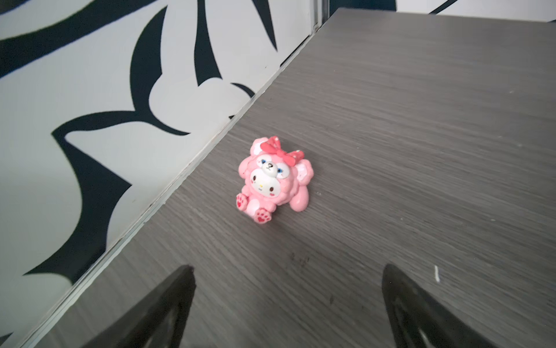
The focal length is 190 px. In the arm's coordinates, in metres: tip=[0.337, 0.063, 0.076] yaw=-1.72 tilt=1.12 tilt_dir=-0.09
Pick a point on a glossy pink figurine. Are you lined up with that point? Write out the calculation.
Glossy pink figurine: at (271, 181)
Spot straight below the gripper: (293, 292)
Gap right in the image ~ -0.012 m
Gap up in the image ~ 0.068 m
Image right, in the arm's axes = (cos(yaw), sin(yaw)) = (cos(-1.72), sin(-1.72)) = (-0.149, -0.989)
Image up, in the arm's axes = (-sin(yaw), cos(yaw)) = (0.989, -0.149)
Move = gap right * image right + gap up * image up = -0.012 * (-0.149, -0.989) + 0.068 * (0.989, -0.149) = (0.069, 0.002) m
Goal = tip + move = (0.337, 0.063) + (0.069, 0.002) = (0.406, 0.065) m
Length of the move = sqrt(0.069**2 + 0.002**2) = 0.069 m
Lined up (within 0.02 m)? 0.069 >= 0.02, so no
